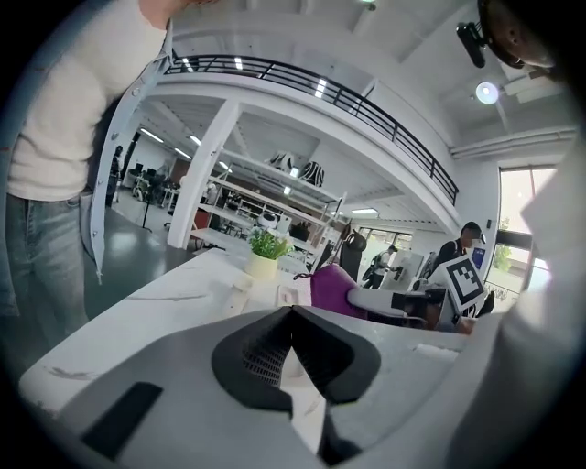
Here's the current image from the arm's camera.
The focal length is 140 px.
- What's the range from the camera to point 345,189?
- ~372.3 cm.
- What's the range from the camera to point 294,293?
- ~32.6 cm.
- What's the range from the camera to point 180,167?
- ~446.6 cm.
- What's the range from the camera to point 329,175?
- ~333.2 cm.
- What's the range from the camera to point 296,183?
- ~199.5 cm.
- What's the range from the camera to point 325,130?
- ~163.9 cm.
